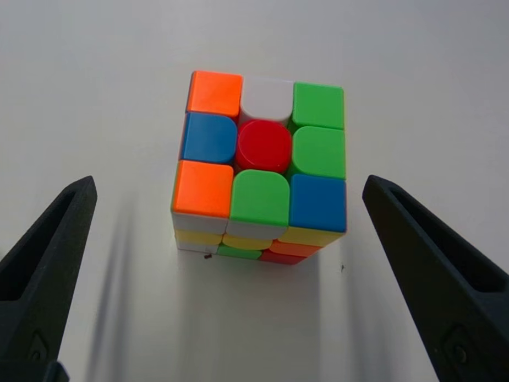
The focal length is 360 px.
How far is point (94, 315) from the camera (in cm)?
15.6
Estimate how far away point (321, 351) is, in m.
0.153
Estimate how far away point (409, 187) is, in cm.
18.1
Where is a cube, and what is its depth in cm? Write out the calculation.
Pixel: (260, 200)
Edge pixels: (178, 159), (344, 179)
Size in the image = sqrt((344 - 178)**2 + (179 - 159)**2) = 167 px
Physical size ~ 5.5 cm
Distance from the camera = focal length * physical size / size in the image = 360 * 5.5 / 167 = 11.9 cm
